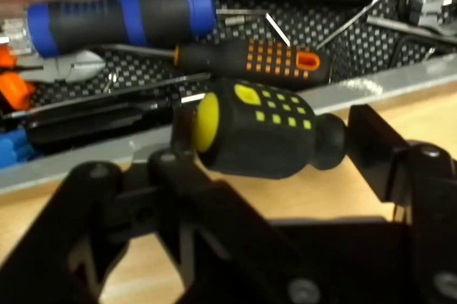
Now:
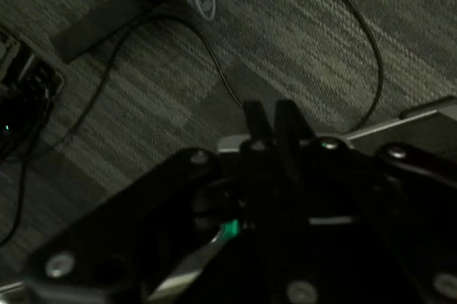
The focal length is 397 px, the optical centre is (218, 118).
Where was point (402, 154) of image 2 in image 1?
on the gripper
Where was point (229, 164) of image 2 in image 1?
on the gripper
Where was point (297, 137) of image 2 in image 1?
on the gripper
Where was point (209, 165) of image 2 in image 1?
on the gripper
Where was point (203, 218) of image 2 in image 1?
on the gripper
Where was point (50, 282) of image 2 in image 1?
on the gripper
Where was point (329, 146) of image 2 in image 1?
on the gripper
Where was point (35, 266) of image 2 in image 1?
on the gripper
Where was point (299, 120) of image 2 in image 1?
on the gripper
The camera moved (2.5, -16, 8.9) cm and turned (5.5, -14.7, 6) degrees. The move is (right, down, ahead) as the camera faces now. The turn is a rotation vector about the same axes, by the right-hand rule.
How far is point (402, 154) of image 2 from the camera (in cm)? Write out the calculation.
In image 1: it moves with the camera, so can't triangulate
Estimated depth ≈ 12.0 cm
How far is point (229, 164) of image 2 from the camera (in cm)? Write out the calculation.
In image 1: it moves with the camera, so can't triangulate
Estimated depth ≈ 12.8 cm
